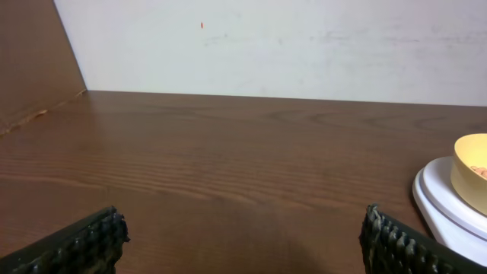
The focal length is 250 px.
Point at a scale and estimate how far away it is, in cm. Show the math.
Pixel: (457, 223)
Edges: (431, 230), (470, 206)
Size in pixels = √((470 − 431)² + (230 − 206)²) = 46 px
Real size ≈ 4.9 cm
Distance from the camera = focal length × real size ÷ size in pixels = 250 × 4.9 ÷ 46 = 26.6 cm
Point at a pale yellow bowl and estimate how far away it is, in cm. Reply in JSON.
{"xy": [469, 183], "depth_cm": 25.5}
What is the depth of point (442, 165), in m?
0.322
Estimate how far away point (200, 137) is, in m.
0.466
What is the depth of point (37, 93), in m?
0.551
